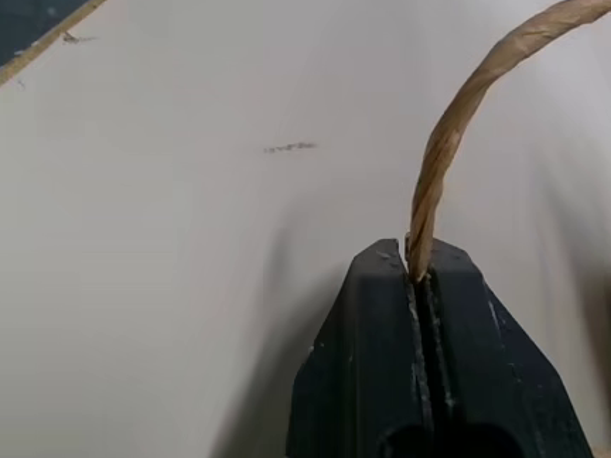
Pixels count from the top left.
The depth of the point at (176, 332) is 9 cm.
The depth of the point at (212, 33) is 12 cm.
The photo places the point at (193, 334) at a depth of 9 cm.
Looking through the camera, the point at (219, 226) is about 10 cm away.
As for the point at (550, 215) and the point at (205, 16), the farther away is the point at (550, 215).
